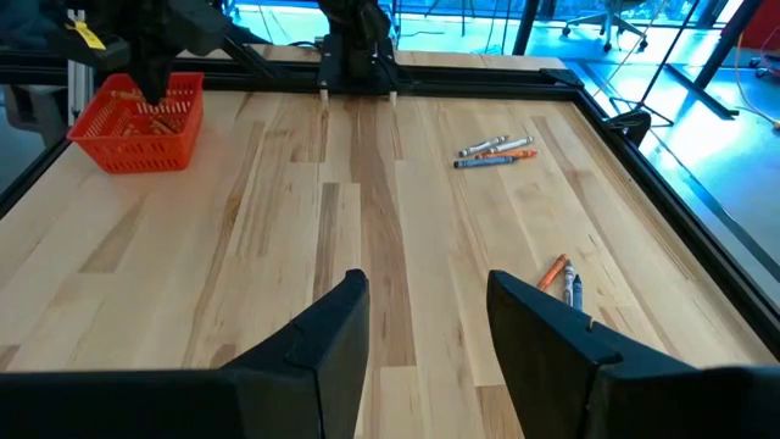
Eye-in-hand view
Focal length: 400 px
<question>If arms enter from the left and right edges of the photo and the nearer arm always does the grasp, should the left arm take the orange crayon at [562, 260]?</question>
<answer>No.</answer>
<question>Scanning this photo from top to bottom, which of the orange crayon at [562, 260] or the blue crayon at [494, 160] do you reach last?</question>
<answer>The orange crayon.</answer>
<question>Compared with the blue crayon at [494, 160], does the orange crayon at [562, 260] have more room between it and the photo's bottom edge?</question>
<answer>No.</answer>
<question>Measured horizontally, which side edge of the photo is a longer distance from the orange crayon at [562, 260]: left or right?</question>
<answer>Left.</answer>
